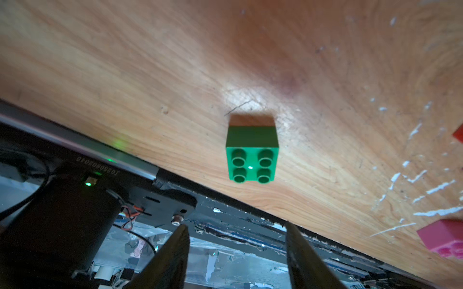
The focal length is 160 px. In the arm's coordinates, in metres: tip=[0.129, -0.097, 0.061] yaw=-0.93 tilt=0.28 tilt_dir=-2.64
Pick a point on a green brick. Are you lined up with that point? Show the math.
Green brick: at (252, 156)
Where the gripper would land: (236, 162)
Error right in the picture: about 0.010 m
Error up in the picture: about 0.028 m
Picture right, in the arm's axes = (cos(yaw), sin(yaw)) = (cos(-0.93), sin(-0.93)) = (0.598, -0.802)
Picture up, in the arm's axes = (-sin(yaw), cos(yaw)) = (0.802, 0.598)
Move = error right * picture right + error up * picture up = 0.010 * (0.598, -0.802) + 0.028 * (0.802, 0.598) = (0.028, 0.009) m
New position = tip + move = (0.129, -0.097) + (0.028, 0.009) = (0.157, -0.088) m
Length of the move = sqrt(0.028^2 + 0.009^2) = 0.029 m
Lined up (within 0.02 m)? 0.029 >= 0.02, so no
